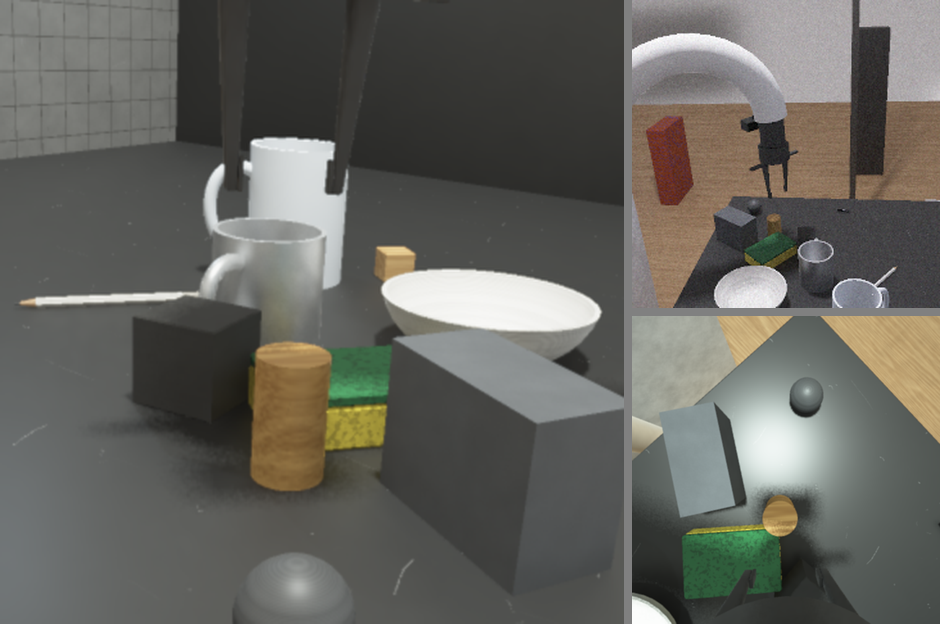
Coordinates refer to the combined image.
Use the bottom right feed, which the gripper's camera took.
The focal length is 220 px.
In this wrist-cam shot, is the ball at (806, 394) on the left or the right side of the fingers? From what I can see, right.
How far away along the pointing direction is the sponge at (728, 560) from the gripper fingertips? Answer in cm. Approximately 9.8 centimeters.
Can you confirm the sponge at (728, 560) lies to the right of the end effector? no
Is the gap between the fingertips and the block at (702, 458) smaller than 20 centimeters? yes
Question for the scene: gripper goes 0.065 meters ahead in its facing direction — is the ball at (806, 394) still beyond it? yes
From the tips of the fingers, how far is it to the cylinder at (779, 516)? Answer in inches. approx 2.9 inches
